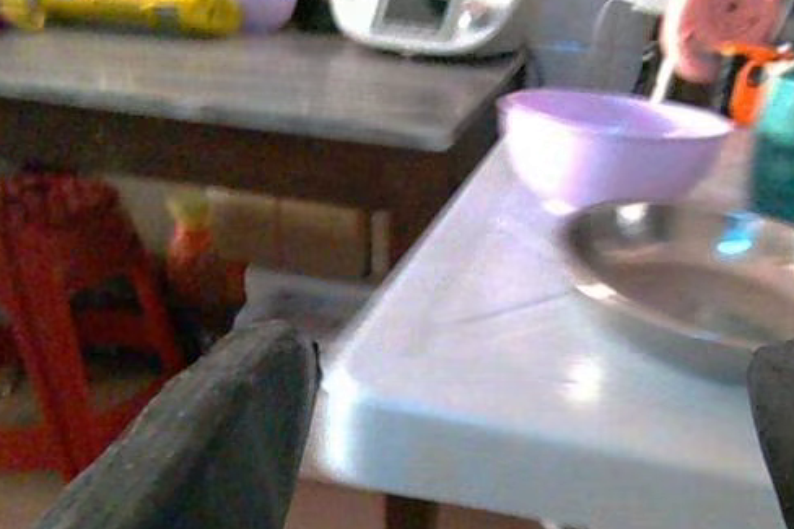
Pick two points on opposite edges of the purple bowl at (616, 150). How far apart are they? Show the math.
Actual size ≈ 13.7 cm
Opposite edges: (506, 150), (718, 150)
Apparent size = 718 - 506 = 212 px
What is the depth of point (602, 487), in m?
0.240
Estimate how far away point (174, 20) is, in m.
0.964
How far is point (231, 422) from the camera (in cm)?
7.1
